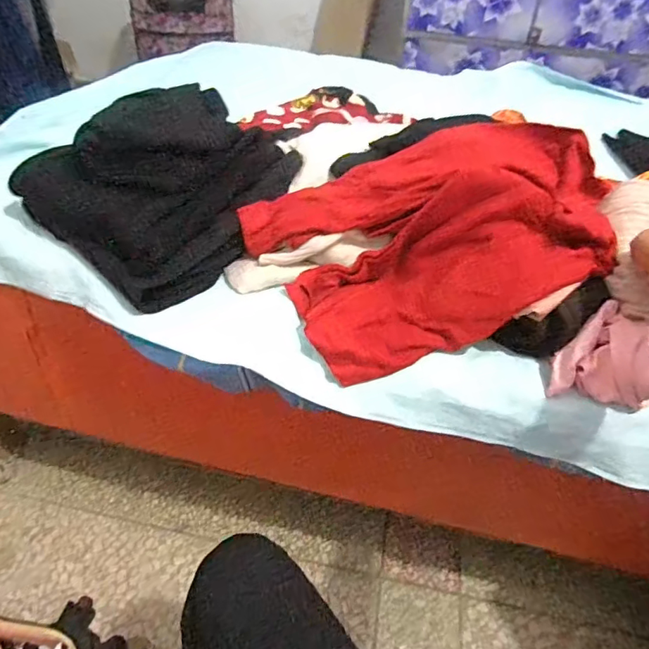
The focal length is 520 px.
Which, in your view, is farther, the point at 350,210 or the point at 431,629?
the point at 431,629

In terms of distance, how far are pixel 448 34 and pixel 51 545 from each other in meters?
1.89

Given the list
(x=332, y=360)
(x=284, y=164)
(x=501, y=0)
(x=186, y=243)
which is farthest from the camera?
(x=501, y=0)

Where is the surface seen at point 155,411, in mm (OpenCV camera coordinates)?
(-336, 173, 1031)

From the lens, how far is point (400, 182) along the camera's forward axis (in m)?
0.63

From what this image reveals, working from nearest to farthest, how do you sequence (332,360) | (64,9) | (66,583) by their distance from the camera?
(332,360) < (66,583) < (64,9)

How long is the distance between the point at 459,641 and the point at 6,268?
86.2 cm

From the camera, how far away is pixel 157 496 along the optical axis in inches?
41.23

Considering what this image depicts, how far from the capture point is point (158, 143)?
69.8cm

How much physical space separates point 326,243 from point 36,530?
808mm

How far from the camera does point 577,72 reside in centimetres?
178.6

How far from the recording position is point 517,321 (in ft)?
1.83

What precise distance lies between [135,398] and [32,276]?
44.1 cm

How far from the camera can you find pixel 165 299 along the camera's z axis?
63.3cm

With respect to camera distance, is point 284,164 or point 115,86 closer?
point 284,164

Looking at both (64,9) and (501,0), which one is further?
(64,9)

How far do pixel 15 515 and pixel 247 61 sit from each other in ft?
4.14

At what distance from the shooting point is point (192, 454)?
106.9cm

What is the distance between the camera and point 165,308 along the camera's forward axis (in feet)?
2.08

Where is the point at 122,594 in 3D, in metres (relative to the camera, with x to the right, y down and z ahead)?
(-0.349, 0.466, 0.896)

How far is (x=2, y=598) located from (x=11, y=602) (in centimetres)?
1.8

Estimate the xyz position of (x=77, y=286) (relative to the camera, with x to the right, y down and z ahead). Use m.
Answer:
(-0.298, -0.045, 0.625)

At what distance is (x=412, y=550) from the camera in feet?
3.16
